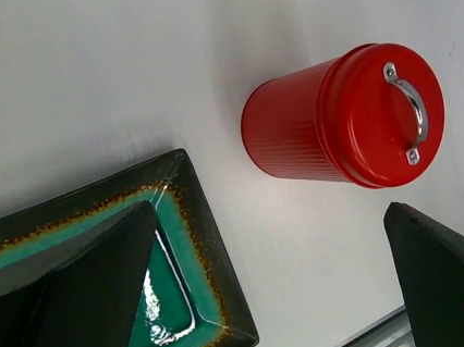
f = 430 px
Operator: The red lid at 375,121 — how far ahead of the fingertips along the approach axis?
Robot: About 5.1 inches.
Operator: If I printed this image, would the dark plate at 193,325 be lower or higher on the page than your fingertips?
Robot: Lower.
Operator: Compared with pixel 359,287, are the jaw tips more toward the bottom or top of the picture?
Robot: Top.
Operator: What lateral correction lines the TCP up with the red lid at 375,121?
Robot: 2.7 inches right.
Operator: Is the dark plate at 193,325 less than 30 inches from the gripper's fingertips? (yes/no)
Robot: Yes.
